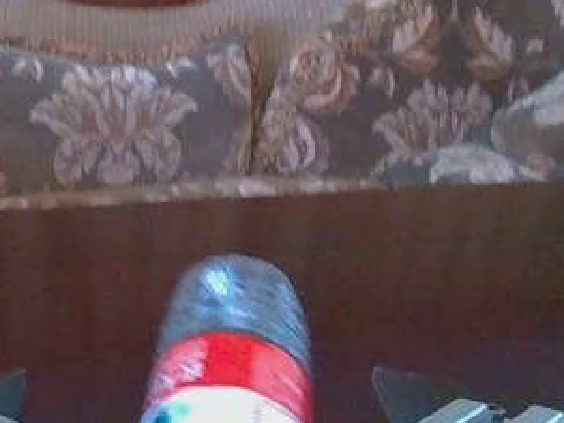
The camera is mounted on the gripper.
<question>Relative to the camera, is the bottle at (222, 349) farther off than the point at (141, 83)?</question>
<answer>Nope.</answer>
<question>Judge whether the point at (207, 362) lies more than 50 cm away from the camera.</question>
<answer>Nope.</answer>
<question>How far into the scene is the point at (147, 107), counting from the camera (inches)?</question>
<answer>55.3 in.</answer>
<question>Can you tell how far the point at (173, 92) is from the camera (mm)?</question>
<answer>1429 mm.</answer>
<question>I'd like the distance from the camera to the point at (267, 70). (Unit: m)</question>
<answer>1.545 m.</answer>
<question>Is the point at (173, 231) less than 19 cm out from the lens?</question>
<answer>Nope.</answer>
